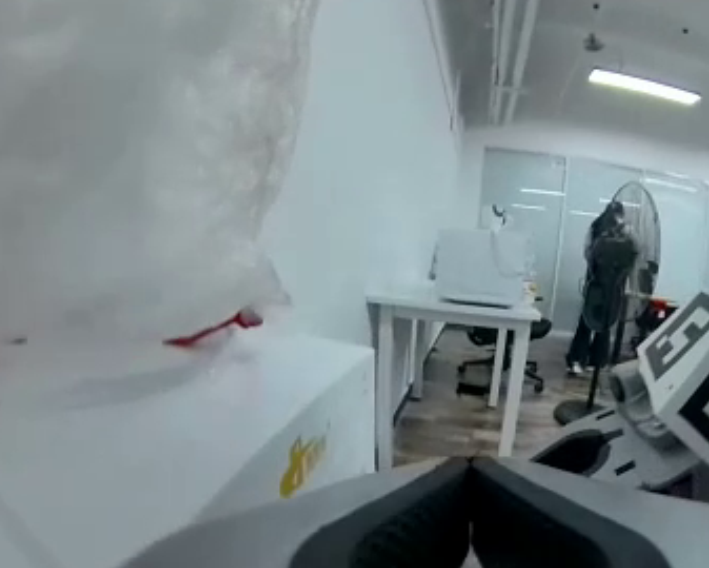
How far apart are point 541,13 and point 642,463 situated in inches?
160.46

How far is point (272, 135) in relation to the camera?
0.202 meters

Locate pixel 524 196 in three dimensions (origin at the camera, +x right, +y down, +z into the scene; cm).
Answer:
(203.8, -113.6, 347.5)

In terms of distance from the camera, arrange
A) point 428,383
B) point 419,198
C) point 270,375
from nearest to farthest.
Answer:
point 270,375 < point 419,198 < point 428,383

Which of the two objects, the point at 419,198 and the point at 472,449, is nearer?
the point at 472,449

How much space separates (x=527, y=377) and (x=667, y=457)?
2.460 m

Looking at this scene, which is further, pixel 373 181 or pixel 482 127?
pixel 482 127

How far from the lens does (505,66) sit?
247.1cm

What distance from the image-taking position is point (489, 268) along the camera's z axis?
3.361ft

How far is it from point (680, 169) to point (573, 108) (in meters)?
1.682

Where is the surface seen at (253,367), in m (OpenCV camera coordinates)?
(-0.076, 0.060, 0.241)

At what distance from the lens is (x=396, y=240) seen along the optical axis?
59.61 inches

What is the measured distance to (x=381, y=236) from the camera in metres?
1.303

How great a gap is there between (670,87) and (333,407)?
12.724 ft

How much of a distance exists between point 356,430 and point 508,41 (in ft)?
10.055

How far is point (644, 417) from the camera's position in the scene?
0.103 m

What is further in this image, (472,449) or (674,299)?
(674,299)

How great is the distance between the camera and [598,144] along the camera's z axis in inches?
118.77

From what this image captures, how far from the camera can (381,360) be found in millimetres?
1253

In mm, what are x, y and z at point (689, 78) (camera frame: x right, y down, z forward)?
(3598, -2609, 1990)

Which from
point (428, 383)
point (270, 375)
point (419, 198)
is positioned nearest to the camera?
point (270, 375)

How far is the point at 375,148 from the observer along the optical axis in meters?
1.130

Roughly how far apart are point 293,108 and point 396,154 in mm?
1272
